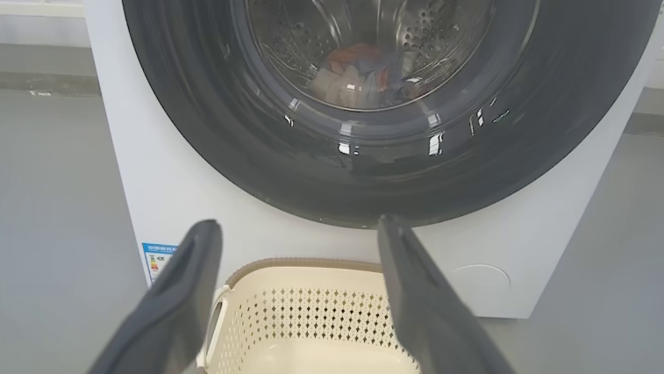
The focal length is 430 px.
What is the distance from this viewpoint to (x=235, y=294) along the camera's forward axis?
530mm

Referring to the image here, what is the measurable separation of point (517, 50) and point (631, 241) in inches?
25.28

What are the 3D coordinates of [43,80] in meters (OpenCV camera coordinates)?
(-0.773, -0.283, 1.092)

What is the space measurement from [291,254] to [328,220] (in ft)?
0.351

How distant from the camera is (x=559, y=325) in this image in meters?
0.677

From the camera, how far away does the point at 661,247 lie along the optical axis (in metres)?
0.850

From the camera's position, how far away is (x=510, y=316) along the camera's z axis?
2.149 feet

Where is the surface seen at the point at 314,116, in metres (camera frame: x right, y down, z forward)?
(-0.020, -0.080, 0.485)

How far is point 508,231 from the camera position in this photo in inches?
21.96

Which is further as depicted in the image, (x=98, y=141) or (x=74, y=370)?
(x=98, y=141)

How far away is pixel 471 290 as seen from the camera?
2.024 ft

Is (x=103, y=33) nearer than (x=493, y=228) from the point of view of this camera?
Yes

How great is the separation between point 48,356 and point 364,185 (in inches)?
18.73

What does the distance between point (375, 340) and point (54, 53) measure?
3.879ft

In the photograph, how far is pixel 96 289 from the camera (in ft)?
2.160

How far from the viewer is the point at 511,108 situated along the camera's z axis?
43.4cm

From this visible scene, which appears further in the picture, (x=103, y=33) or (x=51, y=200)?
(x=51, y=200)

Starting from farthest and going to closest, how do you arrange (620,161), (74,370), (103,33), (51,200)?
(620,161) > (51,200) > (74,370) > (103,33)

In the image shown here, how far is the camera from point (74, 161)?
2.975ft

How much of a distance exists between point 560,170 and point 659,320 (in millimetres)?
389

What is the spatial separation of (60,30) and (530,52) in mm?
1257

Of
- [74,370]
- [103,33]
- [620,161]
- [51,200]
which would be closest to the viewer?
[103,33]

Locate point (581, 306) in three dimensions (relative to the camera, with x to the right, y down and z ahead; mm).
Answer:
(395, 189, 710)
